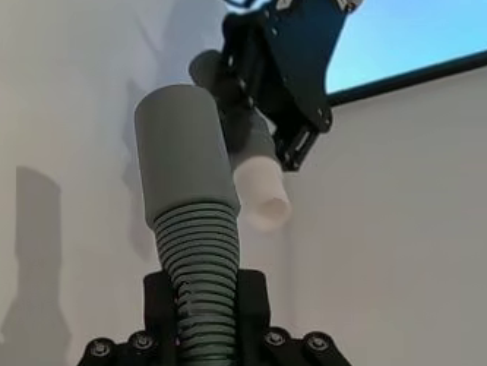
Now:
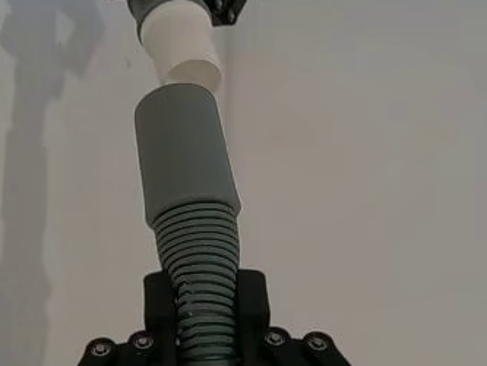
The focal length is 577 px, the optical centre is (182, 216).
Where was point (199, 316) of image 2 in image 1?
moved
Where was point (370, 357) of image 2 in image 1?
out of view
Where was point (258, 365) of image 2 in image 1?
on the gripper
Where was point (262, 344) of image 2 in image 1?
on the gripper
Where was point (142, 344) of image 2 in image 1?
on the gripper
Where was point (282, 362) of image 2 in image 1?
on the gripper
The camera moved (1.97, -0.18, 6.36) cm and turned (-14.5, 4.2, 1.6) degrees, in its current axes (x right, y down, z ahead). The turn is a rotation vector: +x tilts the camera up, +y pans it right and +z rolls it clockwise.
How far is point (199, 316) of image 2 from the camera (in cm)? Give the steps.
Match in image 1: it moved, so can't triangulate
Estimated depth ≈ 16.0 cm
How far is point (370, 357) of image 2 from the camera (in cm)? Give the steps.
Match in image 1: out of view, so can't triangulate
Estimated depth ≈ 44.4 cm
